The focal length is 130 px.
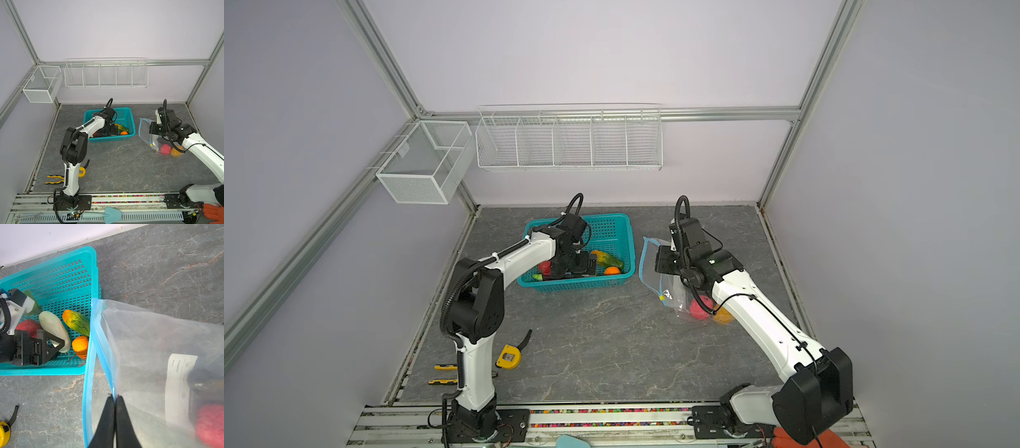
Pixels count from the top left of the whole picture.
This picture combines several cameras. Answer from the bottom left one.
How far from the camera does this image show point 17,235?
46.9cm

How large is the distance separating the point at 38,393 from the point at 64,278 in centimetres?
32.7

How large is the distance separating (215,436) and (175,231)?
0.425m

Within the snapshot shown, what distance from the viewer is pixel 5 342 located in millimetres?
236

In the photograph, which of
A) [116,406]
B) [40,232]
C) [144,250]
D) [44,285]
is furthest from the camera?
[40,232]

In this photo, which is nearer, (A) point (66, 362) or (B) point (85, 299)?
(A) point (66, 362)

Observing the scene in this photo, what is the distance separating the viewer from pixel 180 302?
0.942 ft

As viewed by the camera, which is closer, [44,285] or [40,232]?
[44,285]

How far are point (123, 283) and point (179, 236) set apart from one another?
18.1 cm

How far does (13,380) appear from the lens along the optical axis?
1.416 ft

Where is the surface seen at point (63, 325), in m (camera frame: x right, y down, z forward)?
(-0.149, -0.033, 0.393)

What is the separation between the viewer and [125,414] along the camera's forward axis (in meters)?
0.074

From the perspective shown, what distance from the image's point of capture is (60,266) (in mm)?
323

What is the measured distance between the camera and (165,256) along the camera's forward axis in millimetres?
320

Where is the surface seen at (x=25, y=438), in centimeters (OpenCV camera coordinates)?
(-24.7, 27.3, 37.1)

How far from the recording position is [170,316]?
0.289m

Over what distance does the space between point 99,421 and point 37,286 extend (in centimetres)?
43.2
